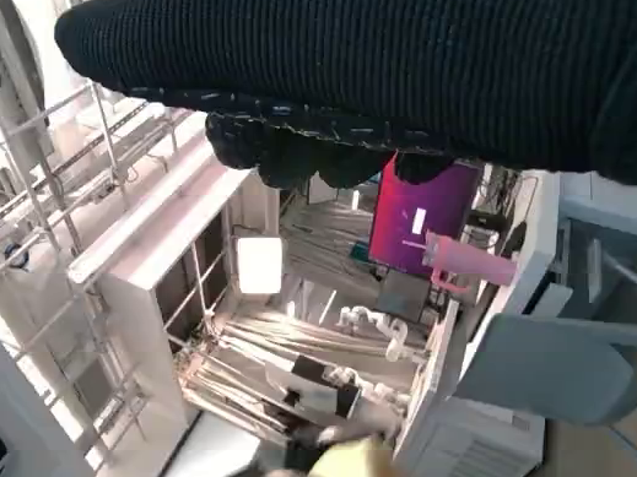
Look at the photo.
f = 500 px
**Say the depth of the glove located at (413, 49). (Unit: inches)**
Around 2.6 inches.

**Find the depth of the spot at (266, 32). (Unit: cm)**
About 7.3 centimetres from the camera.

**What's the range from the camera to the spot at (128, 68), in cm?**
8.2 centimetres or so.

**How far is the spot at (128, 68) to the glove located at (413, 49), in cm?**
About 4.8 centimetres.

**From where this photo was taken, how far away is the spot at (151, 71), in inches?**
Somewhere near 3.2 inches.

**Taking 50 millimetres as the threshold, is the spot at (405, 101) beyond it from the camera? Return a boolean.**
true

